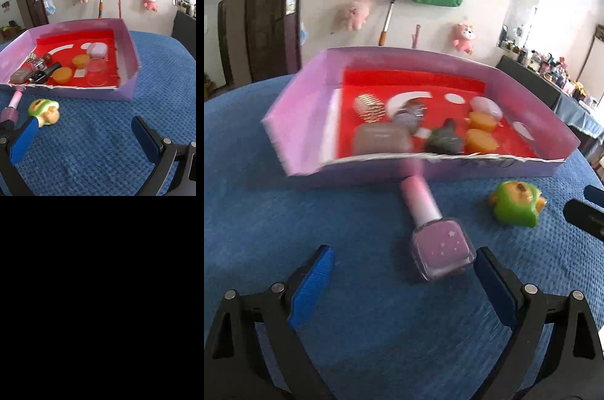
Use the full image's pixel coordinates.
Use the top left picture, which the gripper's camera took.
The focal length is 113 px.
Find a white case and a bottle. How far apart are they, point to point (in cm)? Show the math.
White case: at (96, 49), depth ≈ 23.5 cm
Bottle: at (11, 113), depth ≈ 15.5 cm
Gap in the image plane ≈ 19.3 cm
Depth gap = 23.5 − 15.5 = 8.0 cm
Straight-line distance = √(gap in the image plane² + depth gap²) = √(19.3² + 8.0²) = 20.9 cm
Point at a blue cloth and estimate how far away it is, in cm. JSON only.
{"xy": [108, 131], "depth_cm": 13.9}
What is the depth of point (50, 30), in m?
0.318
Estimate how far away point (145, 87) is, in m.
0.179
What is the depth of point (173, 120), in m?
0.127
